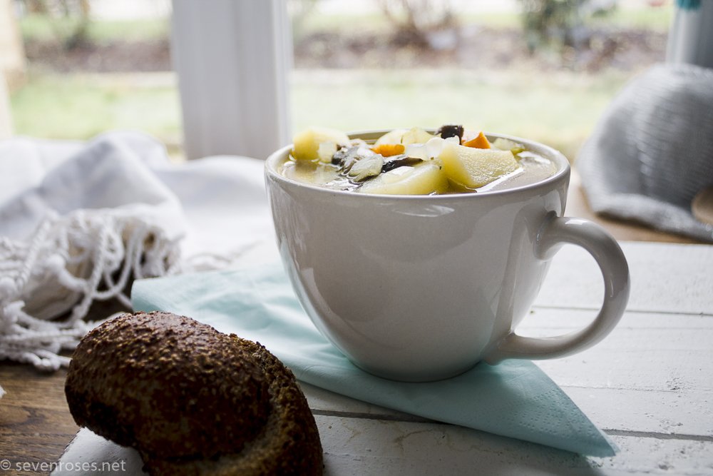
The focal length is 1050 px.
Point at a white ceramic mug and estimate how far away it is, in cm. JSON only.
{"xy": [436, 270], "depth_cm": 37.9}
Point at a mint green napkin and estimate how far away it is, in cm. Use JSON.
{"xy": [331, 370], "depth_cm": 41.9}
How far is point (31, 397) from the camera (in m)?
0.434
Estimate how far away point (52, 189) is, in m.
0.606
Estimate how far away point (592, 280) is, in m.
0.509
